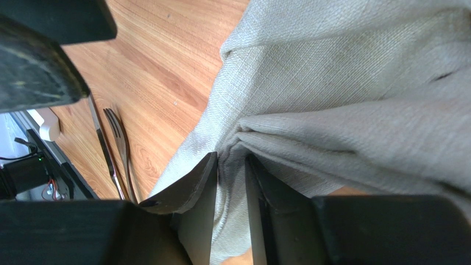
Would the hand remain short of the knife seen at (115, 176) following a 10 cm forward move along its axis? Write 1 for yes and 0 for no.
0

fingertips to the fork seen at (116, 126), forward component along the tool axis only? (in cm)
8.7

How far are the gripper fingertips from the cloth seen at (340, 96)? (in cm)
7.3

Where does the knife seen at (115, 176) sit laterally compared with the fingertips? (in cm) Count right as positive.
-14.9

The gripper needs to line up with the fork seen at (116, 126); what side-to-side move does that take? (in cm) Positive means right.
-12.6

